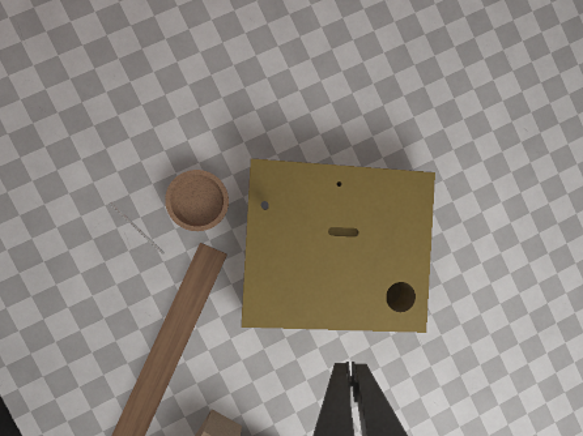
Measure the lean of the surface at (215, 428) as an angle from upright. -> 0 deg
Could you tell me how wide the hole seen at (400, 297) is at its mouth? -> 30 millimeters
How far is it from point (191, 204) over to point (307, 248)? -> 135 millimeters
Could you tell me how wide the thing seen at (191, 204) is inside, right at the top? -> 52 millimeters
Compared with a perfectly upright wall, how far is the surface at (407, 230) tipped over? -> 90 deg
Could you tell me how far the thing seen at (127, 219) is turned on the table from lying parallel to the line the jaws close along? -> 43 deg
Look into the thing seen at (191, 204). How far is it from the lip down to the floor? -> 16 millimeters
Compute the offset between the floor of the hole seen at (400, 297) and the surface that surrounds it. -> 50 millimeters
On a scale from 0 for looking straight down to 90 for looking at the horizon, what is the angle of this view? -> 3 deg
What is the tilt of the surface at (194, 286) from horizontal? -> 0 deg
